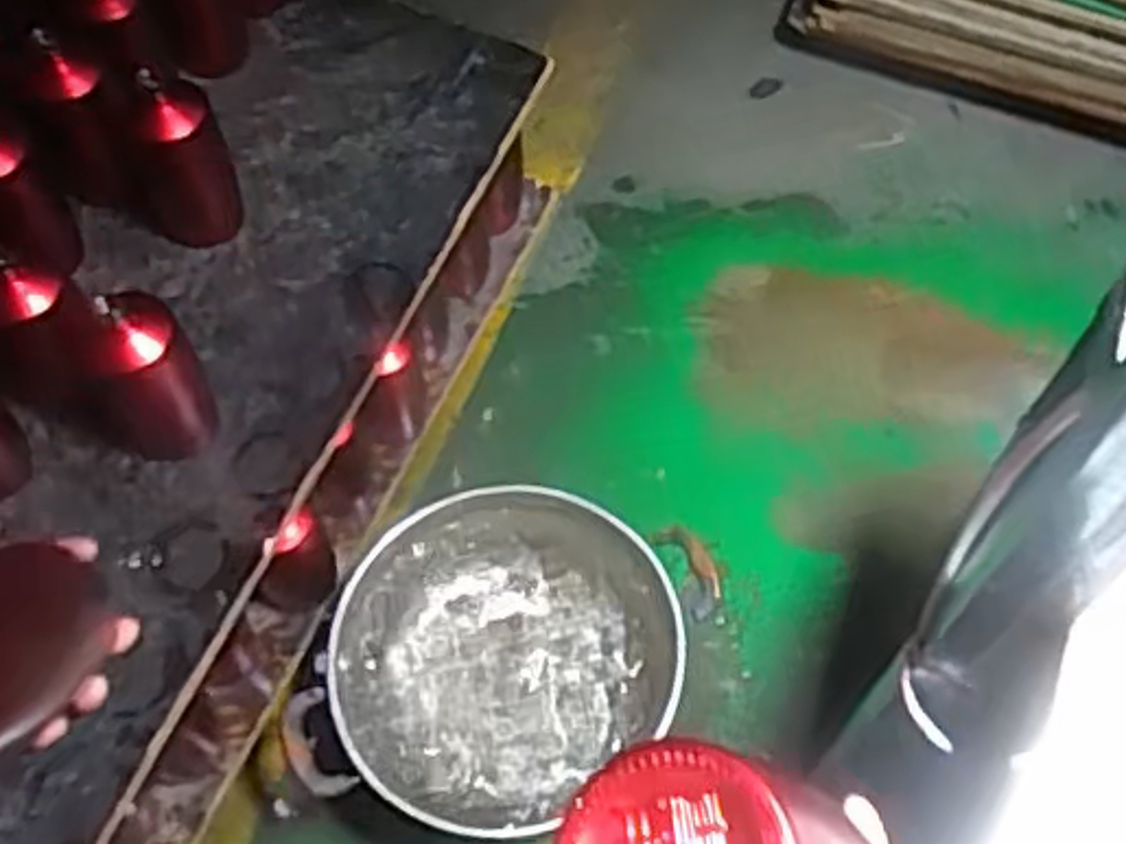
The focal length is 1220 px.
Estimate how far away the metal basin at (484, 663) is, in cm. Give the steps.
Endpoints: (289, 699), (682, 699)
True span ≈ 38.6 cm
Span in the image = 682 - 289 = 393 px
Distance = focal length * true span / span in the image = 1220 * 38.6 / 393 = 119.8 cm
